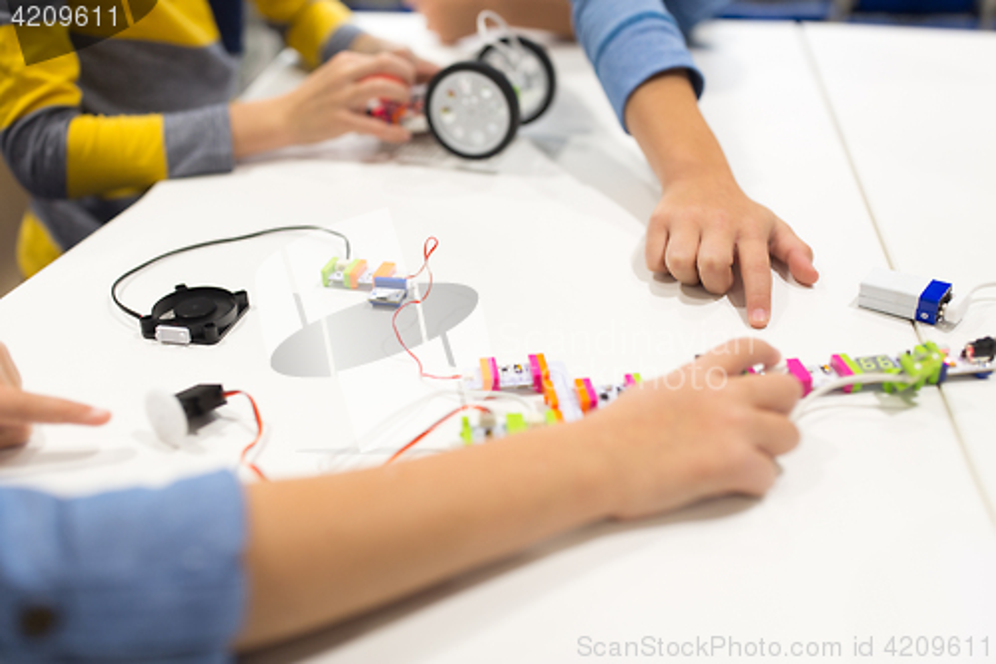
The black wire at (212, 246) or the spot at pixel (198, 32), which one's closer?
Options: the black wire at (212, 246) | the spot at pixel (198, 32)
the black wire at (212, 246)
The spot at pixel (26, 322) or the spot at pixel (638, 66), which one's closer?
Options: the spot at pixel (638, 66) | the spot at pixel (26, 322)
the spot at pixel (26, 322)
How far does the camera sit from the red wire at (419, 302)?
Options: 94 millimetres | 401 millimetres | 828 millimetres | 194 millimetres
401 millimetres
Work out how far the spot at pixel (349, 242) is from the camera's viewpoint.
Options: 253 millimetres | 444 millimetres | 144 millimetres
444 millimetres
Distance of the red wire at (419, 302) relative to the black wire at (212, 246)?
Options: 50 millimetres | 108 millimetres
108 millimetres
